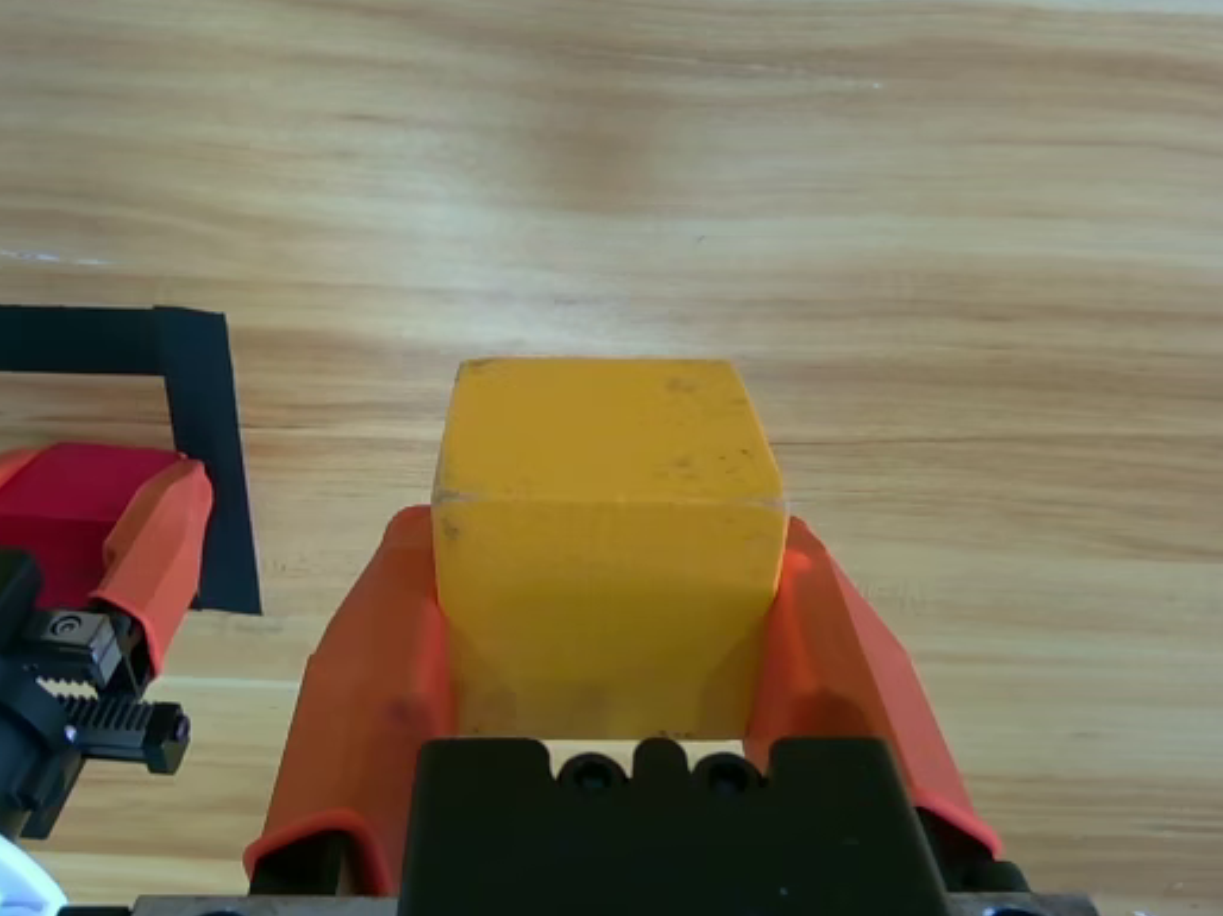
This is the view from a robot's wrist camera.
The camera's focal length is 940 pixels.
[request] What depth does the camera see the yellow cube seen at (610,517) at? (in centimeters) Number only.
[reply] 11
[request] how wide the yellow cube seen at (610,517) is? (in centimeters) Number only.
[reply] 4
